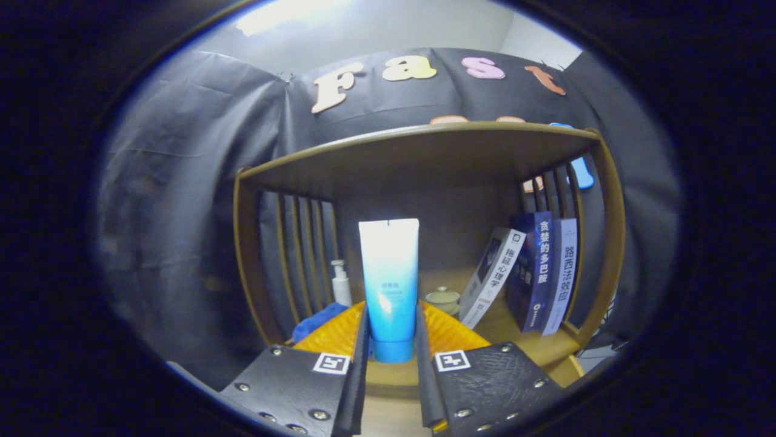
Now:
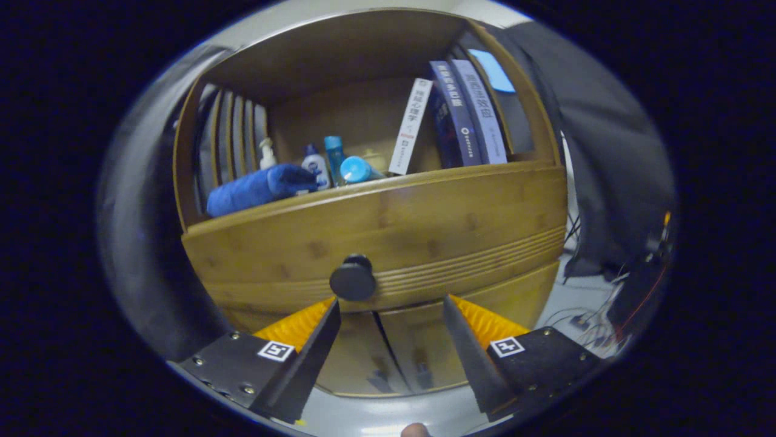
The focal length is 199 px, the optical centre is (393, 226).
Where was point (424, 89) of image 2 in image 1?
[515, 247]
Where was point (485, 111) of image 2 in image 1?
[563, 295]
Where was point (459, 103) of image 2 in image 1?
[545, 279]
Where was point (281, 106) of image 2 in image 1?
[351, 202]
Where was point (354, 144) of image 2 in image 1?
[429, 267]
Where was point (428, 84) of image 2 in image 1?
[521, 238]
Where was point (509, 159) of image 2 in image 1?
[559, 330]
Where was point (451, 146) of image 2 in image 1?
[520, 306]
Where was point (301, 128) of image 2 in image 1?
hidden
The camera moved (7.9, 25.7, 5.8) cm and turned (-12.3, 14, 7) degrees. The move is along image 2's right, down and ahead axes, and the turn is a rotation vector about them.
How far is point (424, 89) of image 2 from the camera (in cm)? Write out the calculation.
Match in image 1: (515, 247)
Lens distortion: too large to triangulate
Estimated depth ~ 29.9 cm
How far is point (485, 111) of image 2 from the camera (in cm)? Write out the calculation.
Match in image 1: (563, 295)
Lens distortion: too large to triangulate
Estimated depth ~ 24.2 cm
